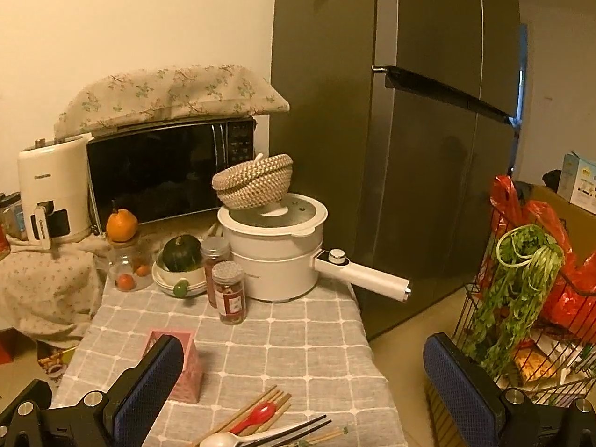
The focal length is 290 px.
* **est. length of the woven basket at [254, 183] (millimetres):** 160
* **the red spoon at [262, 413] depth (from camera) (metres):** 0.37
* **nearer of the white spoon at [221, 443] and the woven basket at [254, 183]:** white spoon
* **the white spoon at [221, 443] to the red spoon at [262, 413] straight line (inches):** 3
